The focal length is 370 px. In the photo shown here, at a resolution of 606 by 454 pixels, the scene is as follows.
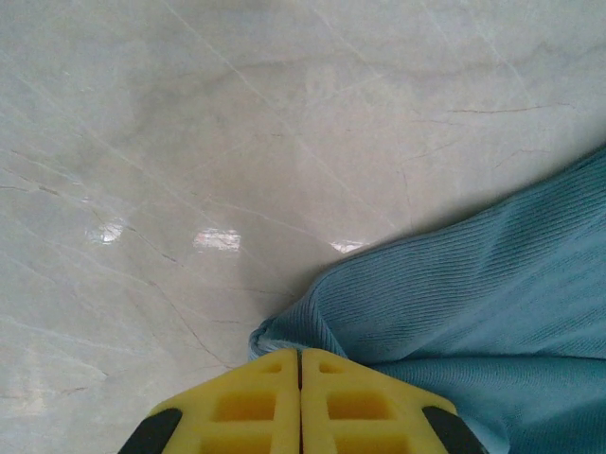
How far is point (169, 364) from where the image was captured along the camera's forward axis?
5.87 inches

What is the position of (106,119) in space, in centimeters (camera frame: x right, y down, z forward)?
(-5.0, -2.9, 9.7)

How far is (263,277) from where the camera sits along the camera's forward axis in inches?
5.29

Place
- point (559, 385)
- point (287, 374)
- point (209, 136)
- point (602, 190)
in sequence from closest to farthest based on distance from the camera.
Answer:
1. point (287, 374)
2. point (209, 136)
3. point (602, 190)
4. point (559, 385)

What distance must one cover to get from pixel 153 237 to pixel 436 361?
0.130 meters

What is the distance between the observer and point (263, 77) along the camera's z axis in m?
0.098

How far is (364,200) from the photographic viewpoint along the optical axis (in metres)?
0.125

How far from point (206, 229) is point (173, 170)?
0.86 inches

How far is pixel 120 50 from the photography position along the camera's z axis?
8.9 centimetres

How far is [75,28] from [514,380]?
0.214m

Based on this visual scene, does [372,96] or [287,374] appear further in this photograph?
[372,96]

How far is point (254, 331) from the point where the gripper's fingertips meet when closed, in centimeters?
5.0

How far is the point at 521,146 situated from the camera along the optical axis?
0.409ft

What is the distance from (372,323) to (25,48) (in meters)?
0.139

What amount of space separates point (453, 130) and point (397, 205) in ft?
0.098

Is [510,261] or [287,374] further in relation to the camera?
[510,261]

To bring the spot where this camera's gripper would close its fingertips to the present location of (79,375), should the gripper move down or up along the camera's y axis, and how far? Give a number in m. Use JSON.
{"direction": "down", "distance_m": 0.022}

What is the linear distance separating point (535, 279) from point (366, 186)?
0.285 ft

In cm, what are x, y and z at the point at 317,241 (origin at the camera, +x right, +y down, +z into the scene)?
(0.7, 0.5, 13.0)

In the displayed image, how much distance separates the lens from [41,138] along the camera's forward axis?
96mm

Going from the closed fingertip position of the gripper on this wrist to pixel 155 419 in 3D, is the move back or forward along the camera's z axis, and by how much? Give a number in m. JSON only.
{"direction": "back", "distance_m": 0.033}

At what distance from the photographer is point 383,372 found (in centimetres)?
15.6

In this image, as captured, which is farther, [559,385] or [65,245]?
[559,385]

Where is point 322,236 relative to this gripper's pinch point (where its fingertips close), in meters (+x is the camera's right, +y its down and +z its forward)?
(0.008, -0.032, 0.037)

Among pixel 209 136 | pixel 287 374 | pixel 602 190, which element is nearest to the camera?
pixel 287 374

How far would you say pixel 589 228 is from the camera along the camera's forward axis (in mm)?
137

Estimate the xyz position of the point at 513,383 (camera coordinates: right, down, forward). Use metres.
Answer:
(0.103, 0.074, 0.175)
